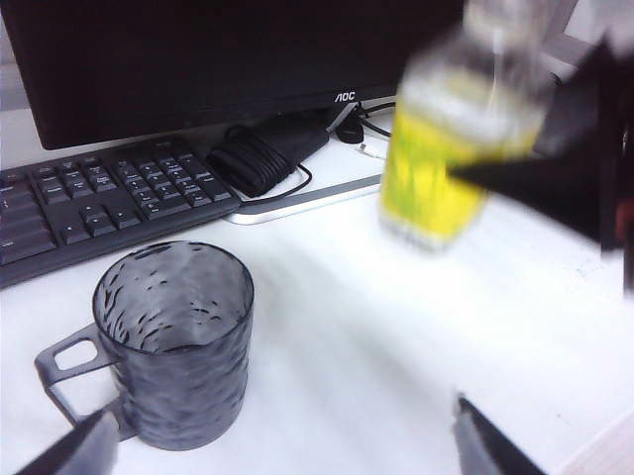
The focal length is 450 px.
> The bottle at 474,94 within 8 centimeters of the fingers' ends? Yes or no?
No
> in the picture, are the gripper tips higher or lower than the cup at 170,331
Lower
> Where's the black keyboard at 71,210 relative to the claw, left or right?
Left
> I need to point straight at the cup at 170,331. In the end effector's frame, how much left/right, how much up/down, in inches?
3.6 inches to the left, then 4.5 inches down
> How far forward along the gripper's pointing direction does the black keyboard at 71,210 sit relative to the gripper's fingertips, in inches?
~10.4 inches
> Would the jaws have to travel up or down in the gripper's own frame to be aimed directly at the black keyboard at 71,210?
Down
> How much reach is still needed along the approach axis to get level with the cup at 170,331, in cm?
~16.1 centimeters
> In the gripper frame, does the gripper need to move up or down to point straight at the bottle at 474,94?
Up
